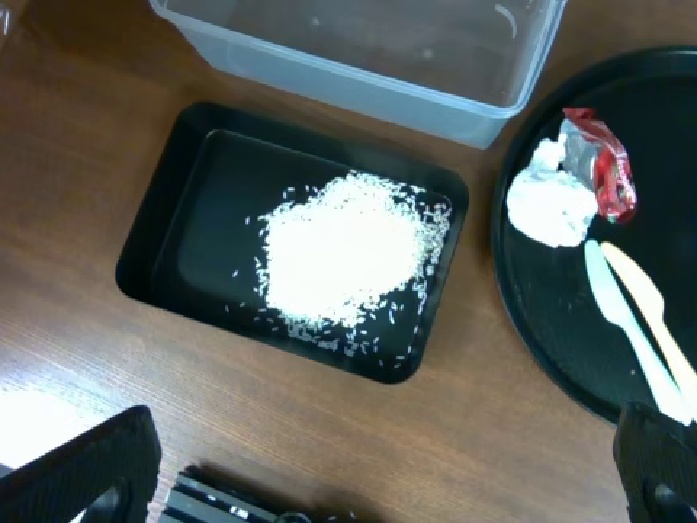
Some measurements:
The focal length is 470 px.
Operator: Say the depth of pixel x=84, y=161.
Robot: I'd say 47.8 cm.
Operator: From this vantage point, how far off is pixel x=12, y=375?
Robot: I'd say 44.8 cm.
Operator: Could you tell me how far apart pixel x=689, y=39 and pixel x=26, y=160 really are?
Robot: About 66.2 cm.
Operator: which of pixel x=26, y=160 and pixel x=488, y=294 does the camera see from farther away
Robot: Pixel x=26, y=160 is the more distant one.
